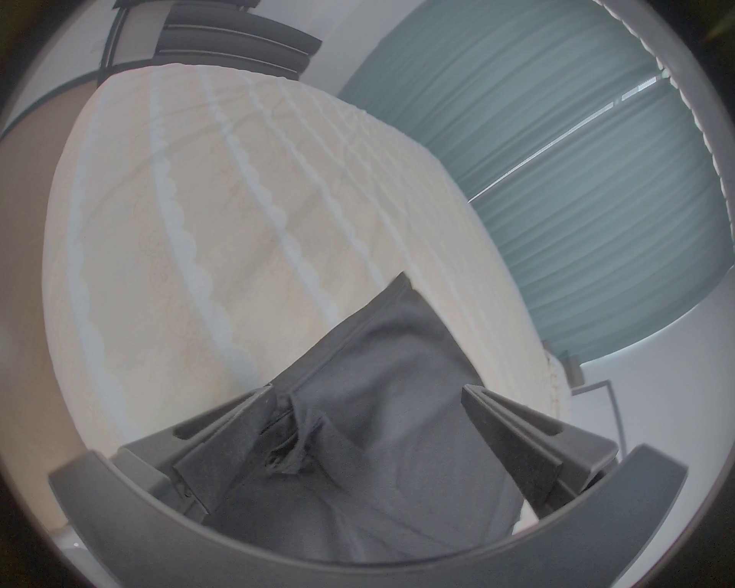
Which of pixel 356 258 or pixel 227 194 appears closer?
pixel 227 194

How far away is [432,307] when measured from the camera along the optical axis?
26.7 centimetres

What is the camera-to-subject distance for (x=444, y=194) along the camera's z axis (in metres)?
0.651

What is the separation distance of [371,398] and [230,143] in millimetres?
278

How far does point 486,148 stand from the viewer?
3.577 feet

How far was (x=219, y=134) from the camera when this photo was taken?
0.143 m

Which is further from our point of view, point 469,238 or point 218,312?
point 469,238

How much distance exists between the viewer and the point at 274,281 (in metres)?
0.139

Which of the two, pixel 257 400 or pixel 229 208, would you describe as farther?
pixel 229 208

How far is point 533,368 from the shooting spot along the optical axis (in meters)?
0.641

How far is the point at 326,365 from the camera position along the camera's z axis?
0.136 meters

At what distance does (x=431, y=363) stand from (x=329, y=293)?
132mm

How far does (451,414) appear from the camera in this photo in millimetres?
192

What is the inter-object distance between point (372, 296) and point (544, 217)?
5.259 ft

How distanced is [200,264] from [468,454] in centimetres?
32.6

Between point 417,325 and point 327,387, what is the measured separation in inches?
4.71

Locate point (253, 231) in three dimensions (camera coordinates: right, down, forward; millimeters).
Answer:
(-89, -50, 140)

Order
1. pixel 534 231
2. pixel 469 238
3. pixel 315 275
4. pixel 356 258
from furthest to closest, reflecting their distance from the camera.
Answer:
pixel 534 231 > pixel 469 238 > pixel 356 258 > pixel 315 275

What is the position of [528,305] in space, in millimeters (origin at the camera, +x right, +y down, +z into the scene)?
(1301, 94, 1335)

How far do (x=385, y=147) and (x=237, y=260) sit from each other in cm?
51.1

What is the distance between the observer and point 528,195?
1.063 m

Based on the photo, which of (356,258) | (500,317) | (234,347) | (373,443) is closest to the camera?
(234,347)

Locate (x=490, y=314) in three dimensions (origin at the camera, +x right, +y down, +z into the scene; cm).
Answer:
(30.5, 5.1, 44.0)
